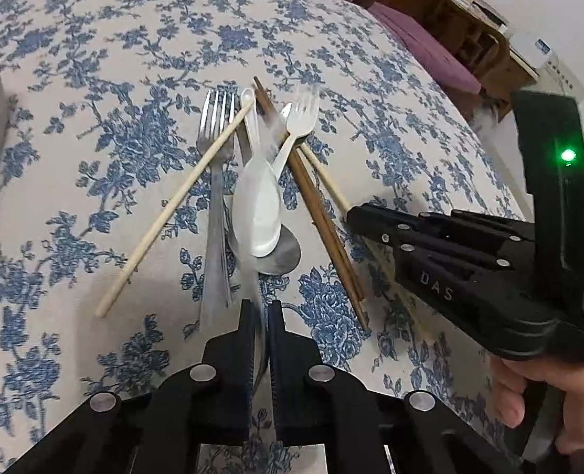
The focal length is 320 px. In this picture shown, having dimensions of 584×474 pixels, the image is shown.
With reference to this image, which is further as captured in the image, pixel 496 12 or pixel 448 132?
pixel 496 12

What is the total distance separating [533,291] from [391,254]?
0.446ft

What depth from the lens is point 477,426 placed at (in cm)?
19.5

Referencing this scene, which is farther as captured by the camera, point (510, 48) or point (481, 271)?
point (510, 48)

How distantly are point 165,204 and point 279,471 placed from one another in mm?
168

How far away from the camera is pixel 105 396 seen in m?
0.062

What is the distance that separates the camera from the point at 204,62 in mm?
268

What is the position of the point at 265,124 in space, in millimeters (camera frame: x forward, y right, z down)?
(248, -21, -90)

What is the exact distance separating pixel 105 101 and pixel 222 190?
124 millimetres

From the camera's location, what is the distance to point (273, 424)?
14.9cm

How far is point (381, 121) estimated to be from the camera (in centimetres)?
32.5

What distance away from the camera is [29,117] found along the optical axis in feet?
0.562

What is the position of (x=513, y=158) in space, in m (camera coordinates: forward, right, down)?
(1.438, 1.234, -0.420)

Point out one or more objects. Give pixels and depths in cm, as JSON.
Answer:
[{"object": "metal fork", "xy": [218, 119], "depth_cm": 23.5}]

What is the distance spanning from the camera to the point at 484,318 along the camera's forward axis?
11.2 centimetres

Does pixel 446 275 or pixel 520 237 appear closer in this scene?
pixel 446 275

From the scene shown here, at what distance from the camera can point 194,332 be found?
15.8 cm

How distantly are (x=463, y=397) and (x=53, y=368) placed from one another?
270 mm
